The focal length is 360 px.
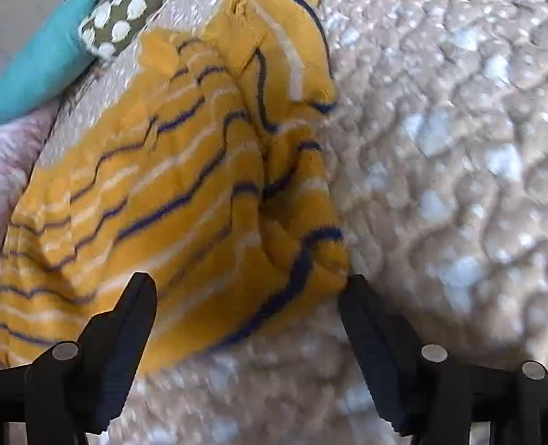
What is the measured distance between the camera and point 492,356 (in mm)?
83

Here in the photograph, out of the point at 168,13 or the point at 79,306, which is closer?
the point at 79,306

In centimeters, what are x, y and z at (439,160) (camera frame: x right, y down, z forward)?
(5.9, -2.1, 11.8)

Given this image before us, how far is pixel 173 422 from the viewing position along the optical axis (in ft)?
0.465

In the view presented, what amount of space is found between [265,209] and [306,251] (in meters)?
0.029

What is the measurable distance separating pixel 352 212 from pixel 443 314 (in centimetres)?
5.4

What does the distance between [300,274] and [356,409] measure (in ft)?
0.157

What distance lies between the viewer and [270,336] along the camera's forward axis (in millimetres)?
133

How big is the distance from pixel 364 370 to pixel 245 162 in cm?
9.0

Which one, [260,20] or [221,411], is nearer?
[221,411]

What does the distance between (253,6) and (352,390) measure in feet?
0.638

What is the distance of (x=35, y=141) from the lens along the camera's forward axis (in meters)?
0.738

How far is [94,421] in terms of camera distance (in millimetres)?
63

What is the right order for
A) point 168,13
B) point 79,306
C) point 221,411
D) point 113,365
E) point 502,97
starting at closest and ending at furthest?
point 113,365 < point 502,97 < point 221,411 < point 79,306 < point 168,13

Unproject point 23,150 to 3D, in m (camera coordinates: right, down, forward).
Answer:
(-0.585, -0.155, 0.690)

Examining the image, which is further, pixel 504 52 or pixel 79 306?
pixel 79 306

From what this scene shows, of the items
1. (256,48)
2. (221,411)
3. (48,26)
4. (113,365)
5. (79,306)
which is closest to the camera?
(113,365)

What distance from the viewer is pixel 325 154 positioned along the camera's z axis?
156 millimetres

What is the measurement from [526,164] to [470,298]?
0.151 ft

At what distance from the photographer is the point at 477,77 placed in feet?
0.383

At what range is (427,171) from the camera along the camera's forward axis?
4.72 inches

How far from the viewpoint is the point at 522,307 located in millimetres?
82

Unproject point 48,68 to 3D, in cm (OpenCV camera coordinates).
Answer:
(-48.7, -32.3, 62.0)
